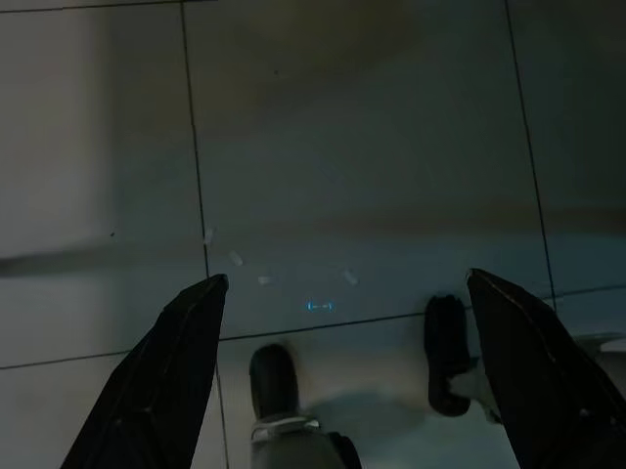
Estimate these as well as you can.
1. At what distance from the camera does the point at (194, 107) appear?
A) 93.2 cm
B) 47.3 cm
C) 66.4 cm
C)
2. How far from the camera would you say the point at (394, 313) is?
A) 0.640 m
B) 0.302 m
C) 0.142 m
A)
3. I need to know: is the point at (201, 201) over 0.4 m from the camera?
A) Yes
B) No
A)
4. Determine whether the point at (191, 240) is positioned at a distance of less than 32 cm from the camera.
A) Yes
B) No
B)
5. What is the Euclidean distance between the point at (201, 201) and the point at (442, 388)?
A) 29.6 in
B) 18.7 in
B)
